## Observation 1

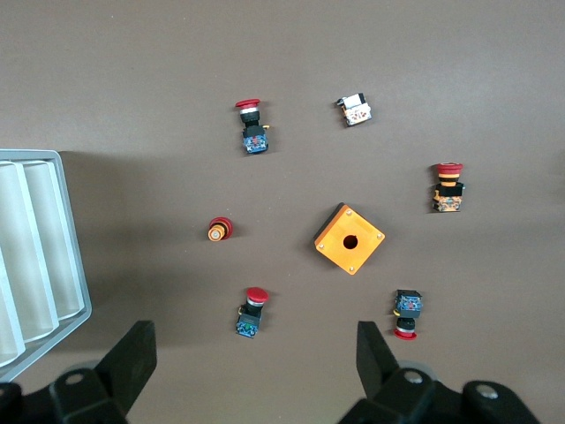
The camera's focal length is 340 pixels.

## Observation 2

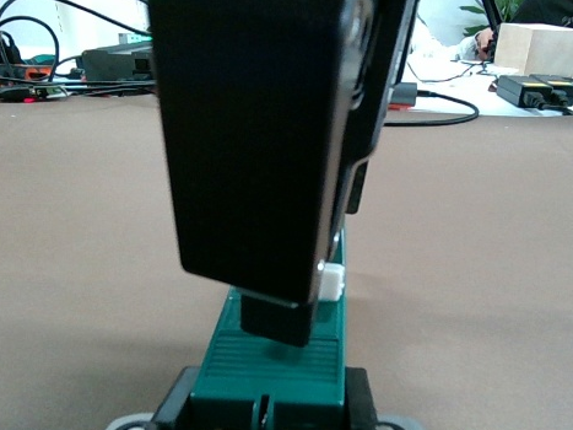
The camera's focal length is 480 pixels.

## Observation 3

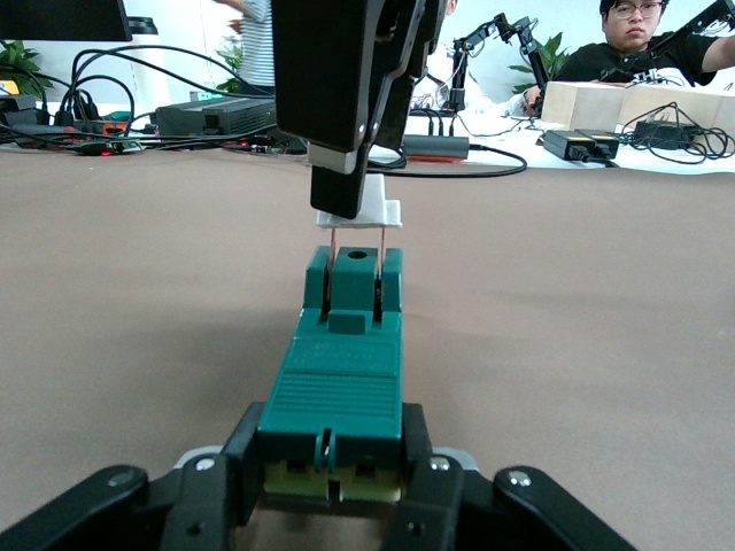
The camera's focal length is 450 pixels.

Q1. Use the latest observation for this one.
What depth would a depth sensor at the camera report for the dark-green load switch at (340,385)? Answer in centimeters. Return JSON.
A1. {"estimate_cm": 14.7}

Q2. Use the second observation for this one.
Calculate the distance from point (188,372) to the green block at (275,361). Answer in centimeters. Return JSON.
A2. {"estimate_cm": 3.1}

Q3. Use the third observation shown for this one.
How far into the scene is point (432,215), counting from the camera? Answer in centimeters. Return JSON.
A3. {"estimate_cm": 40.3}

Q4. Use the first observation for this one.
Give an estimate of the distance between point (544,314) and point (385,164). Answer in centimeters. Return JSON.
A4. {"estimate_cm": 38.8}

